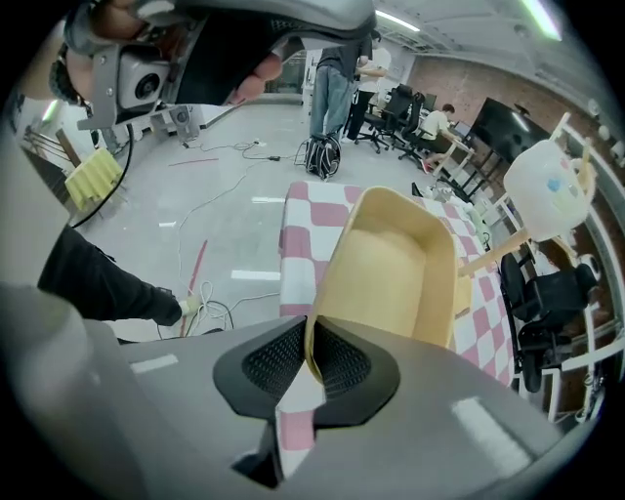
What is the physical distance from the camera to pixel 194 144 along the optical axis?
1.625 meters

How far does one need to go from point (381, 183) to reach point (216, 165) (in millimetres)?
1878

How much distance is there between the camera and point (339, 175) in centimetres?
147.2

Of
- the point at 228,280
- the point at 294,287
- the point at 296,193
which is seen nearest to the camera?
the point at 294,287

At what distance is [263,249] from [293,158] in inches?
46.76

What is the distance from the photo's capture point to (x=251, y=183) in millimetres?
1243

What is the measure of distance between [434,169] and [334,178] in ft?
6.878

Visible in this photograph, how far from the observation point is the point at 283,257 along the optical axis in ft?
0.766

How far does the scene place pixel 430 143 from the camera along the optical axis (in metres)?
1.590

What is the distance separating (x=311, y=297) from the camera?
209 mm

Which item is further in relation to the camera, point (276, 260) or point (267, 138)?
point (267, 138)

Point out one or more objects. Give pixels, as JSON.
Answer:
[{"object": "container", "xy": [391, 263]}]

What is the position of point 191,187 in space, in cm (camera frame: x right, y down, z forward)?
(-118.3, -56.3, 114.4)

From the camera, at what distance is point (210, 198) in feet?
3.596

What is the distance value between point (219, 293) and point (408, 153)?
311.0 centimetres

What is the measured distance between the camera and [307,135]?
1.956 meters

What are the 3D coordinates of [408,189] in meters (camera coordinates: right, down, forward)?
(1.171, -0.682, 1.556)

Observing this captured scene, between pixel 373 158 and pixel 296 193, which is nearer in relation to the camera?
pixel 296 193
